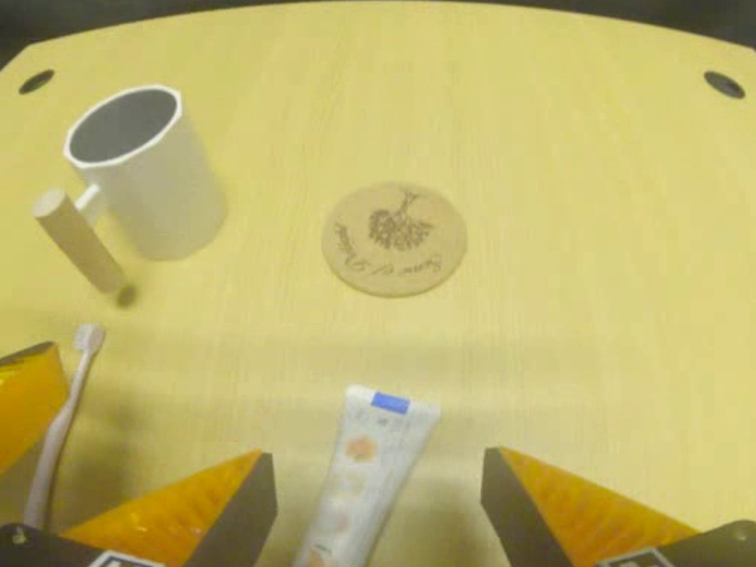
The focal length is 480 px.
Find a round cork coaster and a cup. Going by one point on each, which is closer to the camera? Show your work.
Round cork coaster: at (398, 234), depth ~ 31.5 cm
Cup: at (146, 125), depth ~ 27.1 cm
Depths: 27.1 < 31.5
Closer: cup
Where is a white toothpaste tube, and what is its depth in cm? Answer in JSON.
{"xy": [384, 420], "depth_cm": 22.1}
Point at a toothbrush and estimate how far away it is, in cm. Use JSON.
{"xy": [87, 341], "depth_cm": 25.6}
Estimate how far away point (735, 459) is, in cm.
20.3
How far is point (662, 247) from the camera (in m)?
0.300
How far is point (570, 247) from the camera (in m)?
0.304
